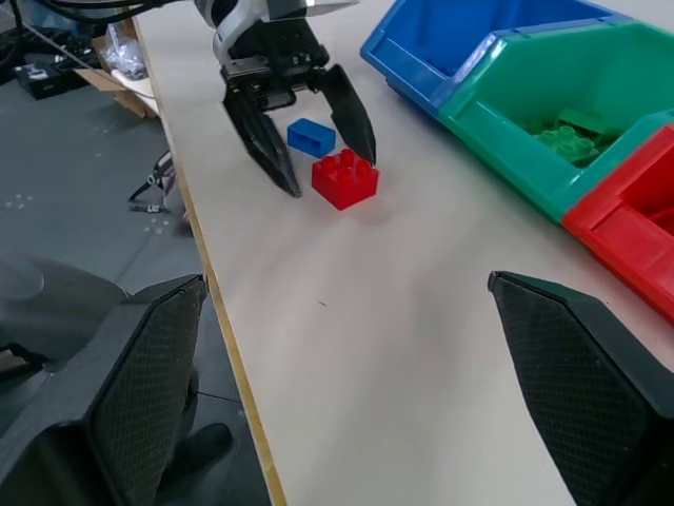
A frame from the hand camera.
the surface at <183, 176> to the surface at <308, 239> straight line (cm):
11
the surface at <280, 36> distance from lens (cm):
27
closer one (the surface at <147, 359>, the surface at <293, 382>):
surface at <147, 359>
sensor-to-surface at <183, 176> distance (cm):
30
